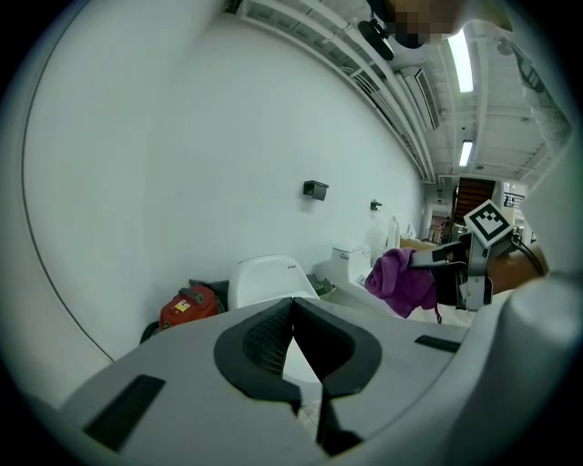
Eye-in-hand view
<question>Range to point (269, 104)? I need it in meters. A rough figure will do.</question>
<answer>0.79m</answer>
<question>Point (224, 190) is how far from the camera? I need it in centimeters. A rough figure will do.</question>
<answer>78cm</answer>
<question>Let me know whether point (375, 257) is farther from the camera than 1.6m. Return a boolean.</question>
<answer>True</answer>
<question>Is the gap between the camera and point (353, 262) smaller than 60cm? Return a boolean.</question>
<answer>False</answer>
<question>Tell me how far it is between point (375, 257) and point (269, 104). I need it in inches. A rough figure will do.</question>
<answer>97in</answer>
